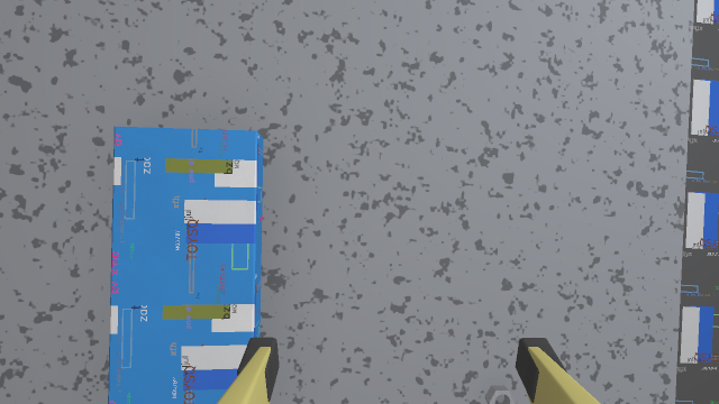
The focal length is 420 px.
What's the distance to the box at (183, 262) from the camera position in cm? Depth: 19.2 cm.
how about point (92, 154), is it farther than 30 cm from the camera No.
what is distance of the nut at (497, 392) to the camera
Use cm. Somewhere near 22.5 cm.
